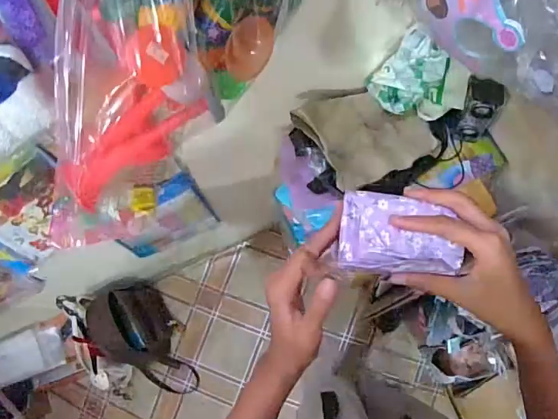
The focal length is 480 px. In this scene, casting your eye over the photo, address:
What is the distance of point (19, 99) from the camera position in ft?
1.402

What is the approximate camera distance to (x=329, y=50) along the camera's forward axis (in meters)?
0.832

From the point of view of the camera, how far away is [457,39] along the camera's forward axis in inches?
20.34

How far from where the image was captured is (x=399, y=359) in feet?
4.437

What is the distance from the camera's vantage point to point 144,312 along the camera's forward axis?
1.383 meters

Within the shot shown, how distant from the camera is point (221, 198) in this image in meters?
1.302

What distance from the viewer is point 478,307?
1.144 ft

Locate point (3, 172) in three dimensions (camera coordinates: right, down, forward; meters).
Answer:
(-0.441, -0.062, 0.664)

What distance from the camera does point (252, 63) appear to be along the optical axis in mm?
542

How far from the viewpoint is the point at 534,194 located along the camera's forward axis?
0.854 metres

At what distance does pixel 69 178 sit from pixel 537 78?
536 mm

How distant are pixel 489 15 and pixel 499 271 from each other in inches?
11.64

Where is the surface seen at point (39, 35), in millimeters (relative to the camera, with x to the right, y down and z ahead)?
(-244, -175, 412)

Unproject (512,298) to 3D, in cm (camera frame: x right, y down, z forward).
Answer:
(18.0, 6.8, 33.2)
